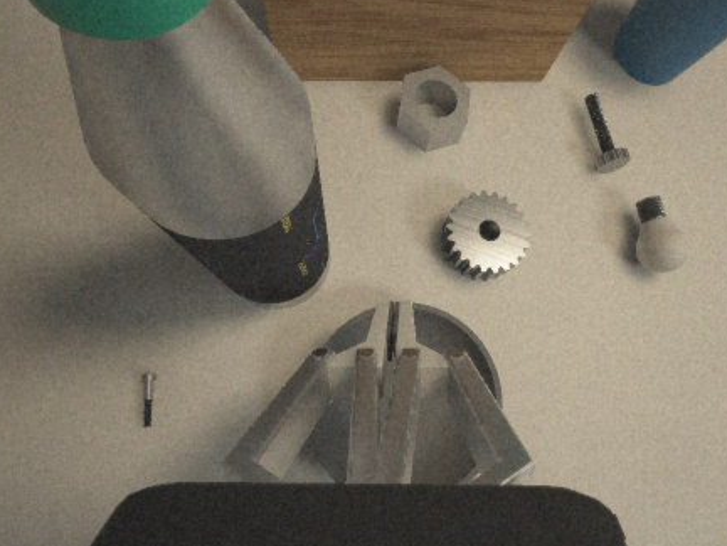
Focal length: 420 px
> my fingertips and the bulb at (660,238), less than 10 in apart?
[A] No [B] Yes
[B] Yes
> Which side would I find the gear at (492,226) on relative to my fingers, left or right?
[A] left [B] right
[B] right
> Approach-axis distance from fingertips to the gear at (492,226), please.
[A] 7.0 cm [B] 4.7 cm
[A] 7.0 cm
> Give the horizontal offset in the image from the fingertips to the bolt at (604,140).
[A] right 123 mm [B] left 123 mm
[A] right 123 mm
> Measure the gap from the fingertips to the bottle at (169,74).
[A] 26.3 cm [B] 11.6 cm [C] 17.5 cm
[B] 11.6 cm
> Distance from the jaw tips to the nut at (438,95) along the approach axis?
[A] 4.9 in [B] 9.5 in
[A] 4.9 in
